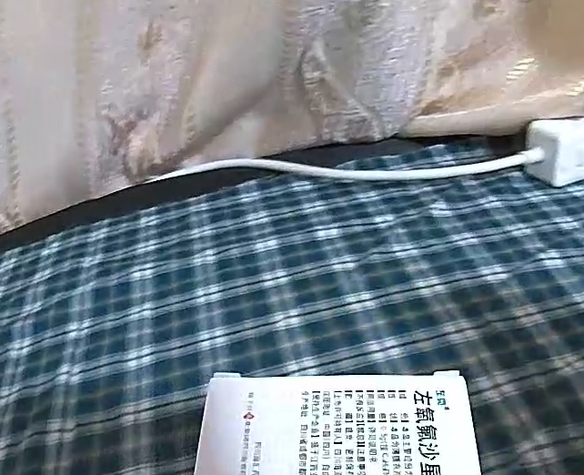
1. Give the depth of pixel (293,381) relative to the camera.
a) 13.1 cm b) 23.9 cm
a
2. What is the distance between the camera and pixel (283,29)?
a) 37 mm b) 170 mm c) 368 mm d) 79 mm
c
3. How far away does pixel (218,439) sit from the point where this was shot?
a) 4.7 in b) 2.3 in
a
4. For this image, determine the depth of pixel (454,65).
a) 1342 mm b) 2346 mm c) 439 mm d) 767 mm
c
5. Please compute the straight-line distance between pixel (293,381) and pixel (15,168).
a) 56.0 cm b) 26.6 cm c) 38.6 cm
c
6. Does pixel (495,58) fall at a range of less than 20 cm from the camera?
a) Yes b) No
b
